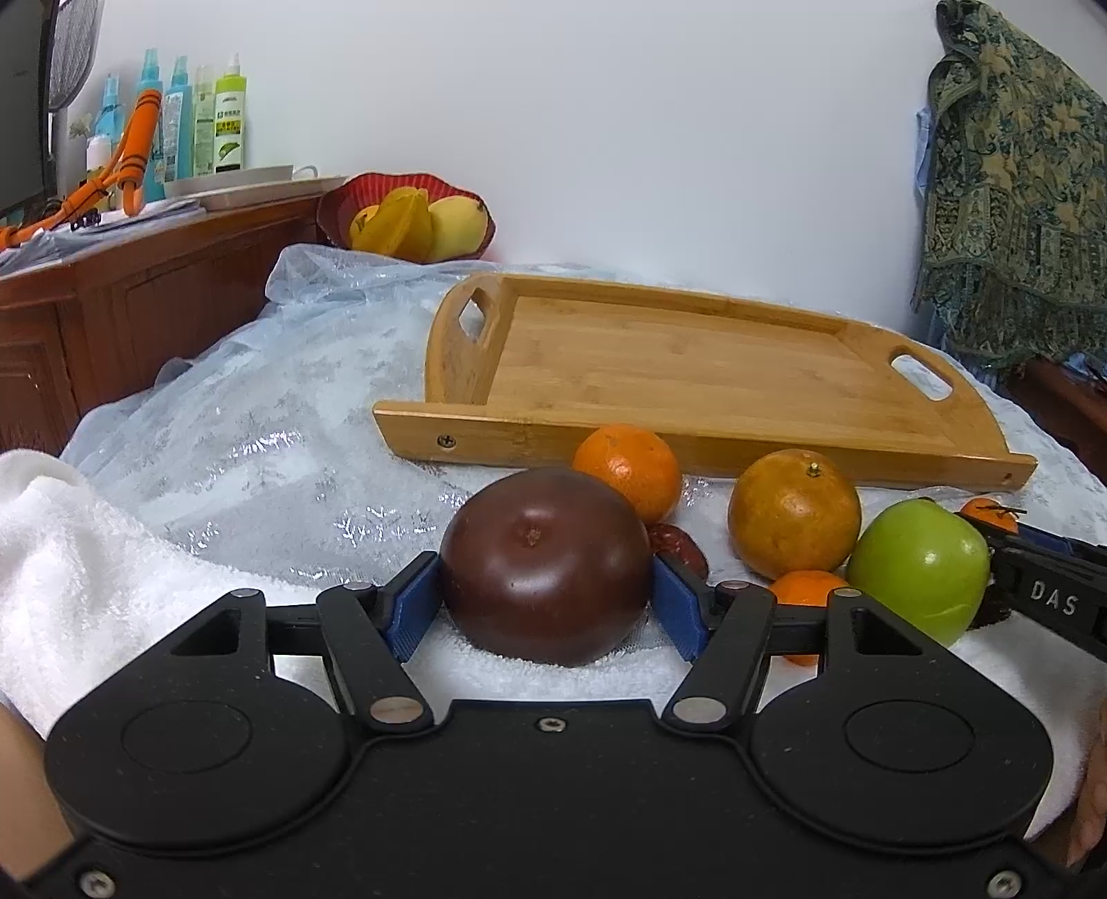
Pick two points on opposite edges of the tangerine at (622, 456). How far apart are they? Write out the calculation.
True size ≈ 4.1 cm
Edges: (592, 433), (678, 500)
Size in pixels = √((678 − 592)² + (500 − 433)²) = 109 px
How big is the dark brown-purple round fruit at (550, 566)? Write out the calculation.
True size ≈ 6.1 cm
Edges: (443, 566), (651, 566)
Size in pixels = 651 − 443 = 208 px
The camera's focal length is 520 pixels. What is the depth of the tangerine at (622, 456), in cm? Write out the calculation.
Distance from the camera = focal length × true size ÷ size in pixels = 520 × 4.1 ÷ 109 = 19.6 cm
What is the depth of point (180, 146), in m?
0.46
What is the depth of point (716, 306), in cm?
43.7
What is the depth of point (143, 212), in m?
0.36
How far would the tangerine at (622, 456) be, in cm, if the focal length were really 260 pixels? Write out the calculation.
Distance from the camera = focal length × true size ÷ size in pixels = 260 × 4.1 ÷ 109 = 9.8 cm
